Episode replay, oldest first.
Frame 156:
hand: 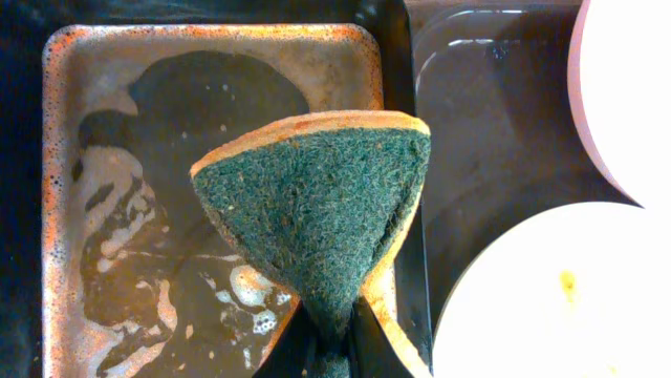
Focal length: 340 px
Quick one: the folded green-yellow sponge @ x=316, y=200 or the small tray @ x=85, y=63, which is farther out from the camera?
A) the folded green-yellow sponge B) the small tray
B
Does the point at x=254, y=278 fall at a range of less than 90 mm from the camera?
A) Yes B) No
B
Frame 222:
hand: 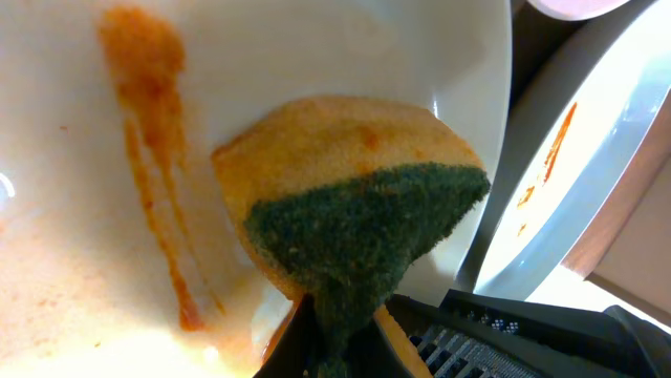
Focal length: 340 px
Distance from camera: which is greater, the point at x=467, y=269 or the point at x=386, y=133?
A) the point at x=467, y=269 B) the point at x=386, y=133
A
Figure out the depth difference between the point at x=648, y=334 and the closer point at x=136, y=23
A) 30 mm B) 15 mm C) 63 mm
C
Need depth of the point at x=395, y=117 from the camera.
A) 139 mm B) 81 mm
B
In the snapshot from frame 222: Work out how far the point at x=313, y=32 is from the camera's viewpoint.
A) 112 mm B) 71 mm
B
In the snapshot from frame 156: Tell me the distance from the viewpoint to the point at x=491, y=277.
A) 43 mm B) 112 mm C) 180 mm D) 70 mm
C
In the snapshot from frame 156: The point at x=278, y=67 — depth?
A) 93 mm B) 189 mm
B
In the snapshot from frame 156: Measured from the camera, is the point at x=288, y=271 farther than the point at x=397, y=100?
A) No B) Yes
A
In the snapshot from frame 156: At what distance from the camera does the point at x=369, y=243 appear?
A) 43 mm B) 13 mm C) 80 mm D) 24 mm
C
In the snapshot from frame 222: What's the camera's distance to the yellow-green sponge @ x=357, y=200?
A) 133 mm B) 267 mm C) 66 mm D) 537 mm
C
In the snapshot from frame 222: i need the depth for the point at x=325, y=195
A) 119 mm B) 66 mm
B
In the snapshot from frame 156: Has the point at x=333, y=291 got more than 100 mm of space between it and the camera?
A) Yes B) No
B
